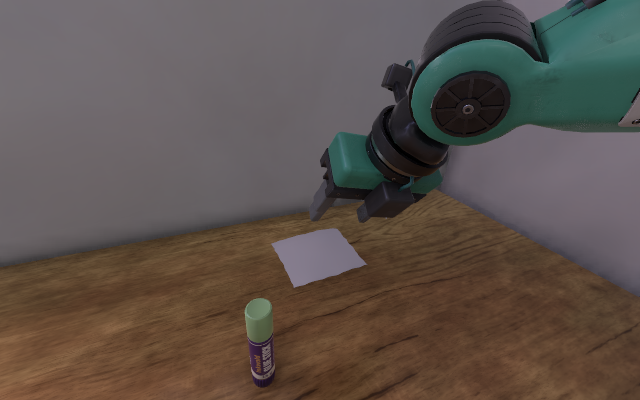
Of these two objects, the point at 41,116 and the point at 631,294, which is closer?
the point at 41,116

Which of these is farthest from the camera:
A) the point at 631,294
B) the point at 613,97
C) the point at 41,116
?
the point at 631,294

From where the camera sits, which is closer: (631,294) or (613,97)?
(613,97)

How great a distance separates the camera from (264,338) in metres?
0.227

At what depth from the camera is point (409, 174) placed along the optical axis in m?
0.217

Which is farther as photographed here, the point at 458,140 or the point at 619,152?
the point at 619,152

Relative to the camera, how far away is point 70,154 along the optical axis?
0.364m

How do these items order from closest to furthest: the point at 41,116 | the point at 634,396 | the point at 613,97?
the point at 613,97, the point at 634,396, the point at 41,116

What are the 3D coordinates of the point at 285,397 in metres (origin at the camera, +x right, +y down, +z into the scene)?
(-0.034, 0.196, 0.256)

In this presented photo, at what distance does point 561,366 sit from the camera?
299 mm

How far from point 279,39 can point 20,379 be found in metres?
0.516

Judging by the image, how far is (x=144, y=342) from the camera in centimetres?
29.7

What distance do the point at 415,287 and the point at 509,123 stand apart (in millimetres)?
304

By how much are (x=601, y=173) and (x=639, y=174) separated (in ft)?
0.140

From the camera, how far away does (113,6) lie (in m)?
0.317

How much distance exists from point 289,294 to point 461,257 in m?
0.316

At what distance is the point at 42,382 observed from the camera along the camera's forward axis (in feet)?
0.839

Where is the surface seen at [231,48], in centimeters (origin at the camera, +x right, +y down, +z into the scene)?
(-13.3, -22.8, 38.7)

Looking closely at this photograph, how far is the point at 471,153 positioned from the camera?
648 mm

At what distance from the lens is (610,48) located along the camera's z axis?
0.387 ft

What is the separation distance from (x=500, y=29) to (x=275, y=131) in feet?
1.262

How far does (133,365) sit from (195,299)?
0.304 feet

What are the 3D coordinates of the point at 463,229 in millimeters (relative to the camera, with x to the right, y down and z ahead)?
(305, 63, 548)
